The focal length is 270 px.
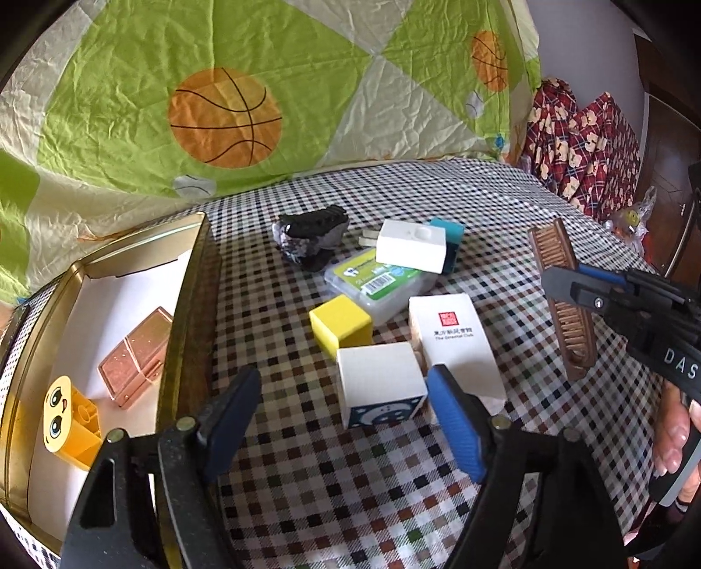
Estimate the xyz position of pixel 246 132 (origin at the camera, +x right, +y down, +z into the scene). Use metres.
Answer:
(-0.132, -0.228, 0.297)

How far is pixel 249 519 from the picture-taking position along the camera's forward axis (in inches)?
3.57

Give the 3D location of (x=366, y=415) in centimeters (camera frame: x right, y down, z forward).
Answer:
(1.1, 5.4, 11.6)

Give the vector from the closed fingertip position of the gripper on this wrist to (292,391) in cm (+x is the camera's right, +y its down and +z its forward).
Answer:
(-2.9, 1.8, 1.6)

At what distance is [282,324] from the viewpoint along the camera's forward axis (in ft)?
0.60

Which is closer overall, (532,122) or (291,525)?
(291,525)

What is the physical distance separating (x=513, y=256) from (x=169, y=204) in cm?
46.6

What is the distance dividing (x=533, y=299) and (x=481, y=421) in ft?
0.58

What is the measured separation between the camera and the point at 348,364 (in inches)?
4.80

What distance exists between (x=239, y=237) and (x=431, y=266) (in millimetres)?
211

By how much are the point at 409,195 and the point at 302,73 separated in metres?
0.24

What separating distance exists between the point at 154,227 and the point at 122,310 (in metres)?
0.09

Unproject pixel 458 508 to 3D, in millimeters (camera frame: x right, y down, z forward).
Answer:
(56, 102, 91)

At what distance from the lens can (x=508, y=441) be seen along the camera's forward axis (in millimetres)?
59

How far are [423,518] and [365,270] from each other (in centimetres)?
15.6

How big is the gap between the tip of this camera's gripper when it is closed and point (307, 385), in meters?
0.03

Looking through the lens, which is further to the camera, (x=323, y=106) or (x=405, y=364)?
(x=323, y=106)

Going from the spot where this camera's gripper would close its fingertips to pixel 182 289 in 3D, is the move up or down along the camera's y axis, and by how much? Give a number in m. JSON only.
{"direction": "up", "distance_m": 0.041}

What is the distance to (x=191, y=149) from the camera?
10.84 inches

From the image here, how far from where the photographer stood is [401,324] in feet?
0.59

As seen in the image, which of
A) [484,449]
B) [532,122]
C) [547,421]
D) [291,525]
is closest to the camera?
[484,449]

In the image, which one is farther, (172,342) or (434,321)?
(434,321)

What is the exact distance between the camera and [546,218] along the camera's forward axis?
31.0 centimetres

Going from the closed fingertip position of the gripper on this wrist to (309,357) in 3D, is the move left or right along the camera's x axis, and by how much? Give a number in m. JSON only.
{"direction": "left", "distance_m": 0.021}

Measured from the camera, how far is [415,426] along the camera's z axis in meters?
0.13

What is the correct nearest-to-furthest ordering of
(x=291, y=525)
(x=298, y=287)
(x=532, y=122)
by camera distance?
(x=291, y=525)
(x=298, y=287)
(x=532, y=122)

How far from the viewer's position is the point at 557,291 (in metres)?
0.11
